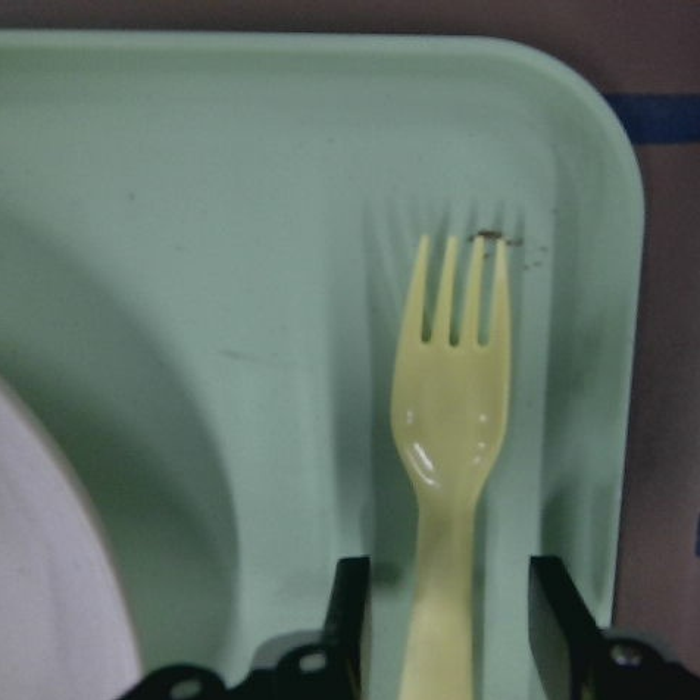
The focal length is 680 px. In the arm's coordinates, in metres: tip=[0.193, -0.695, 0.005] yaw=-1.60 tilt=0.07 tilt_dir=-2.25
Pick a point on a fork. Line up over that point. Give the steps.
Fork: pixel (452, 378)
Spot straight below the gripper: (449, 600)
Error right in the image ≈ 0.001 m
Error up in the image ≈ 0.054 m
Image right, in the arm's axes = (cos(yaw), sin(yaw)) = (cos(-1.60), sin(-1.60)) = (-0.029, -1.000)
Image up, in the arm's axes = (-sin(yaw), cos(yaw)) = (1.000, -0.029)
Move = error right × image right + error up × image up = 0.001 × (-0.029, -1.000) + 0.054 × (1.000, -0.029) = (0.054, -0.003) m
New position = tip + move = (0.193, -0.695) + (0.054, -0.003) = (0.247, -0.698) m
Length of the move = √(0.054² + (-0.003)²) = 0.054 m
Lined up to begin with (within 0.02 m)? 0.054 ≥ 0.02, so no
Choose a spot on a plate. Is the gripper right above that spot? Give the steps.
Plate: pixel (28, 625)
Spot straight below the gripper: (449, 600)
Error right in the image ≈ -0.097 m
Error up in the image ≈ -0.001 m
Image right, in the arm's axes = (cos(yaw), sin(yaw)) = (cos(-1.60), sin(-1.60)) = (-0.029, -1.000)
Image up, in the arm's axes = (-sin(yaw), cos(yaw)) = (1.000, -0.029)
Move = error right × image right + error up × image up = -0.097 × (-0.029, -1.000) + (-0.001) × (1.000, -0.029) = (0.002, 0.097) m
New position = tip + move = (0.193, -0.695) + (0.002, 0.097) = (0.195, -0.598) m
Length of the move = √(0.002² + 0.097²) = 0.097 m
Lined up (within 0.02 m)? 0.097 ≥ 0.02, so no
